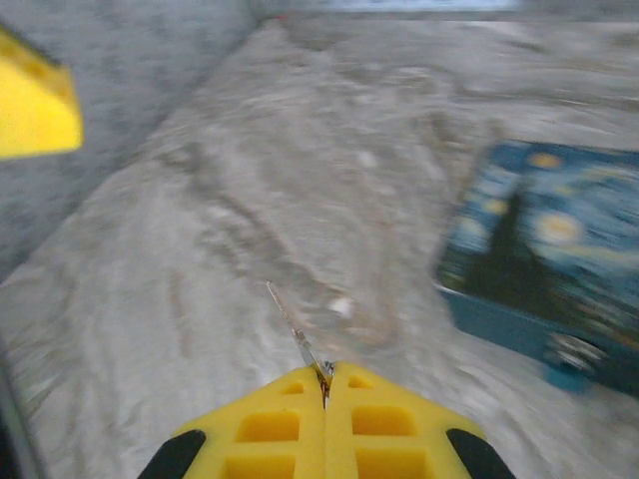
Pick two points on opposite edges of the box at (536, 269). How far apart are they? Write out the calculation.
True size ≈ 14.7 cm
Edge pixels: (536, 143), (536, 358)
Size in pixels = 358 - 143 = 215 px
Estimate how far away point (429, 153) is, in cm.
40.8
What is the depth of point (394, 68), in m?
0.515
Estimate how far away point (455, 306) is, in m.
0.256
